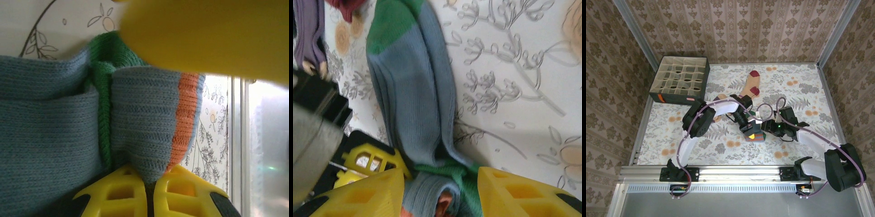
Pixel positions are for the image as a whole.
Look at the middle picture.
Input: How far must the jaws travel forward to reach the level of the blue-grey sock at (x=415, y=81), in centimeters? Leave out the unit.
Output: 6.6
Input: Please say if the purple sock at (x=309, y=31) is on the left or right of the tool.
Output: left
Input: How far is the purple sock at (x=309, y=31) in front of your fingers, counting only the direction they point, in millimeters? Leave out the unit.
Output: 221
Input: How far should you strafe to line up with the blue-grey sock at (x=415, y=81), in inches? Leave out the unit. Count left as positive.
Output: 0.8
